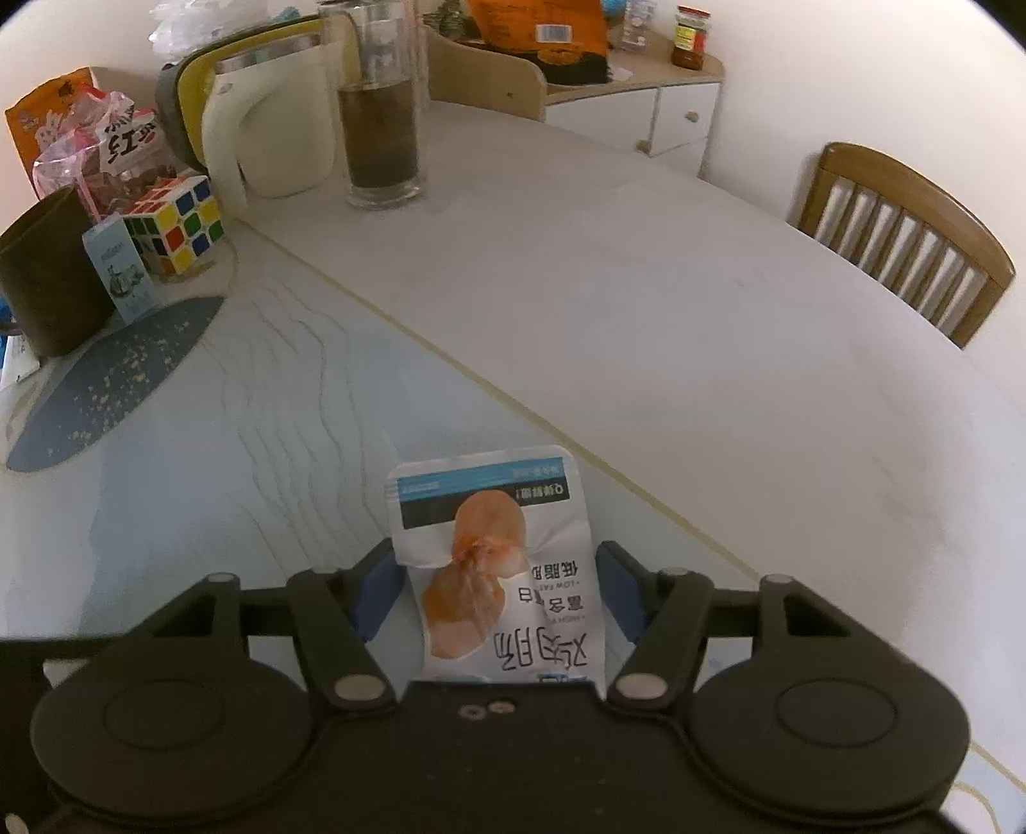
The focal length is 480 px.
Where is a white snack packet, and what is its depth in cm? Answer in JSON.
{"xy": [489, 534], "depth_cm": 13.4}
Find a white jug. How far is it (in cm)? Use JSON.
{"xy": [269, 131], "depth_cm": 27.5}
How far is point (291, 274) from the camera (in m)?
0.271
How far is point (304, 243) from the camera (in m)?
0.292
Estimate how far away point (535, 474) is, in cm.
14.6
